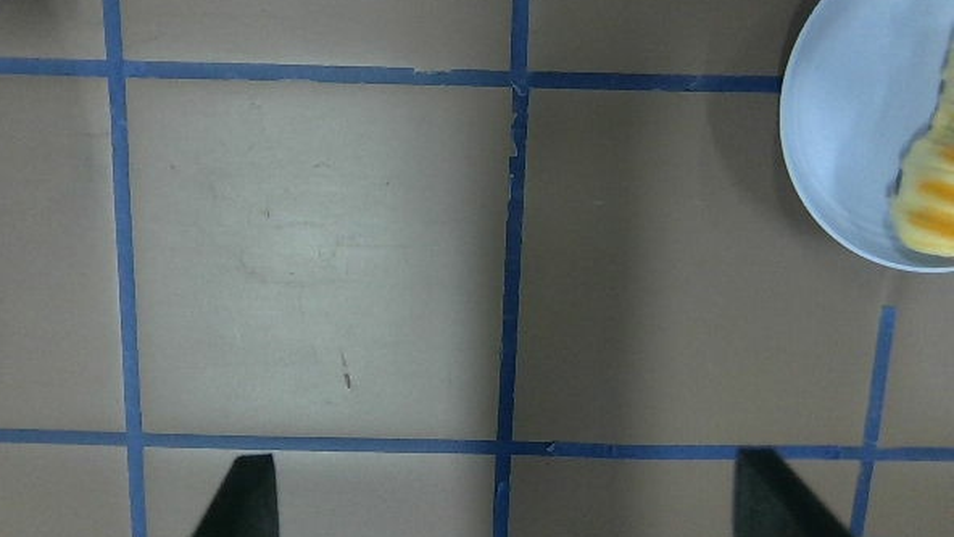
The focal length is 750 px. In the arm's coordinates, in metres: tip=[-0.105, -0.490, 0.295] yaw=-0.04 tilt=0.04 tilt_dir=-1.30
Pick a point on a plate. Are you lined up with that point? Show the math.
Plate: pixel (858, 116)
Where the gripper would land: (460, 218)
Gap right in the image ≈ 0.239 m
Gap up in the image ≈ 0.058 m
Image right, in the arm's axes = (cos(yaw), sin(yaw)) = (cos(-0.04), sin(-0.04)) = (0.999, -0.040)
Image up, in the arm's axes = (-sin(yaw), cos(yaw)) = (0.040, 0.999)
Move = gap right × image right + gap up × image up = 0.239 × (0.999, -0.040) + 0.058 × (0.040, 0.999) = (0.241, 0.048) m
Target = tip + move = (-0.105, -0.490) + (0.241, 0.048) = (0.136, -0.442) m
Distance to move = √(0.241² + 0.048²) = 0.246 m
Lined up (within 0.02 m)? 0.246 ≥ 0.02, so no
